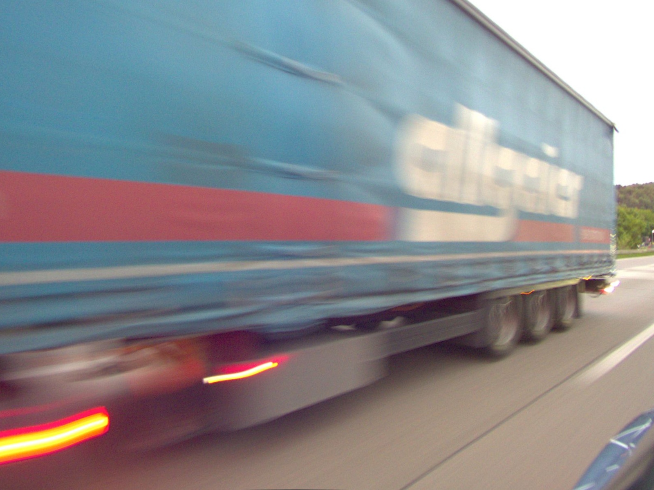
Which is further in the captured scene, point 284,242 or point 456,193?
point 456,193

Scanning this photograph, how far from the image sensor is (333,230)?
2.99 meters

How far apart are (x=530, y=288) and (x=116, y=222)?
5.56 m

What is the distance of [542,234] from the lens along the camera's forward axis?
617cm

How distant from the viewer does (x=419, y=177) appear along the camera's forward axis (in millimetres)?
3816

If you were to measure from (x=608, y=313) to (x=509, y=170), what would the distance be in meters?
5.54

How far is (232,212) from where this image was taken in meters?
2.39

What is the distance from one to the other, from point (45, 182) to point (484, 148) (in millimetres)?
4444

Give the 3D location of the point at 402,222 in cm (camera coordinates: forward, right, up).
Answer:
(360, 66, 19)

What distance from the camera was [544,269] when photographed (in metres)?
6.13

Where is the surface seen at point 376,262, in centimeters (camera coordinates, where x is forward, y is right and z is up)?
(335, 40, -14)

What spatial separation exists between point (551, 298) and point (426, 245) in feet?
12.4

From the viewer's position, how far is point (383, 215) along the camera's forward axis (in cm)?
337

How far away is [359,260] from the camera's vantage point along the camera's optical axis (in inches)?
119

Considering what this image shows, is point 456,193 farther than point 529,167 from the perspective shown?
No

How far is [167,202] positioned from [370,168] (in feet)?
5.51

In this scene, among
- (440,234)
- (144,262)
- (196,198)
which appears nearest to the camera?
(144,262)

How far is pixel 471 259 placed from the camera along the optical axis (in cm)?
456

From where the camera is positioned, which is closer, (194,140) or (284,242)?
(194,140)

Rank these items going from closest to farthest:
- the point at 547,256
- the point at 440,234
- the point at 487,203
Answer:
1. the point at 440,234
2. the point at 487,203
3. the point at 547,256

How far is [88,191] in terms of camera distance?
1.85 m

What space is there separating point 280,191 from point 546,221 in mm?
5125

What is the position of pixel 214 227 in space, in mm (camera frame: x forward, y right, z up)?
(2307, -654, 97)
